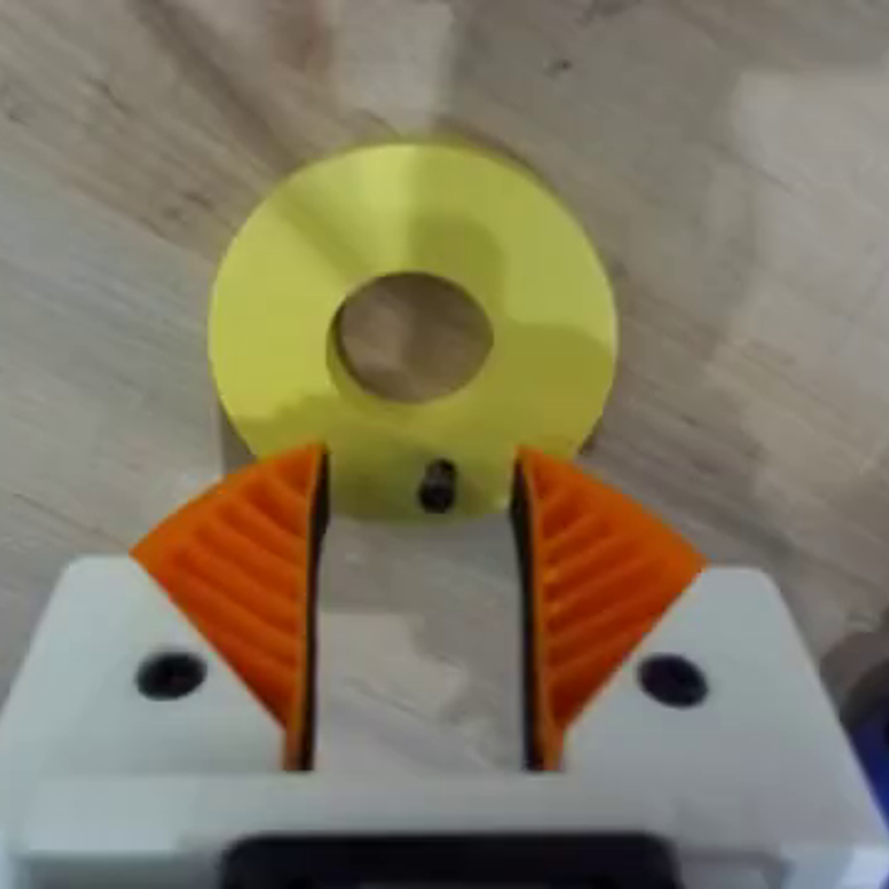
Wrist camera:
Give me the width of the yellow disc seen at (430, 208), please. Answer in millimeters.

87

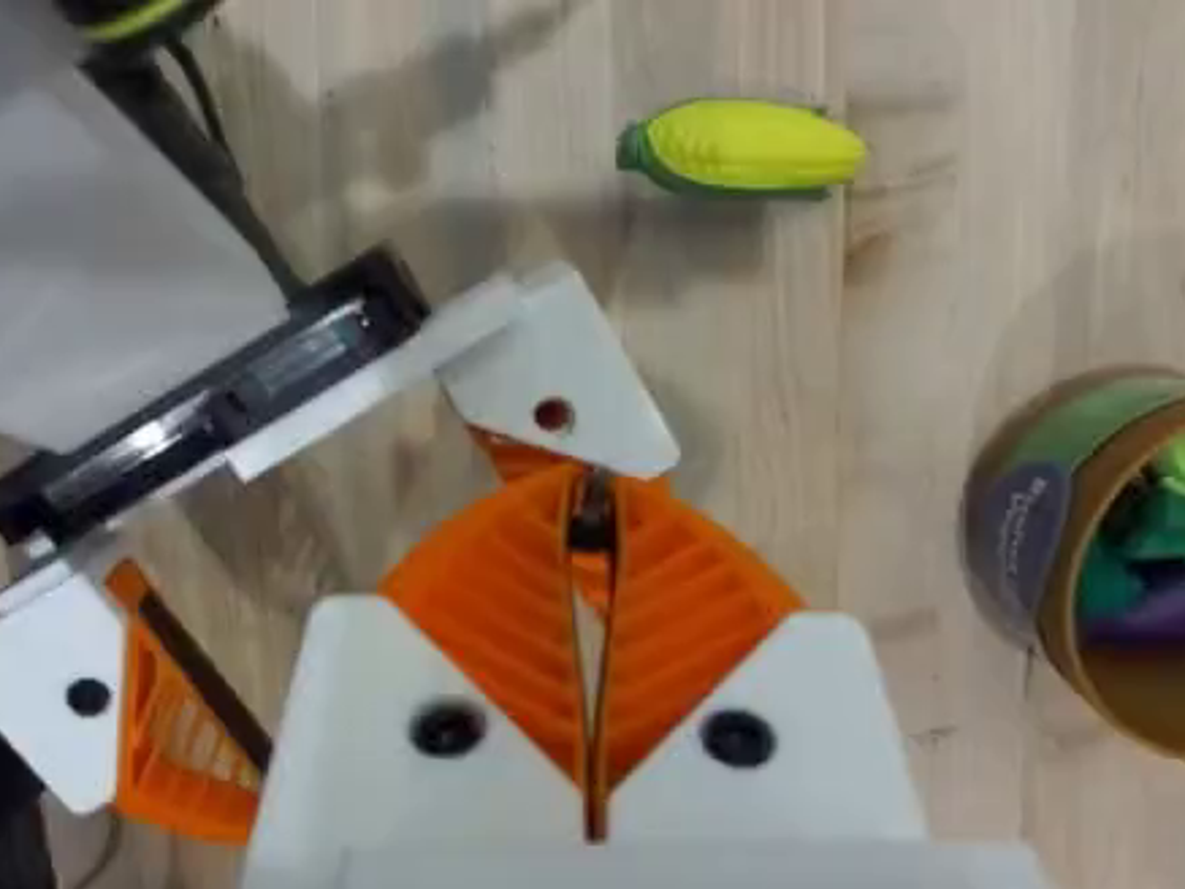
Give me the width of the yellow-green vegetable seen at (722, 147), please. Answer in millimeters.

33

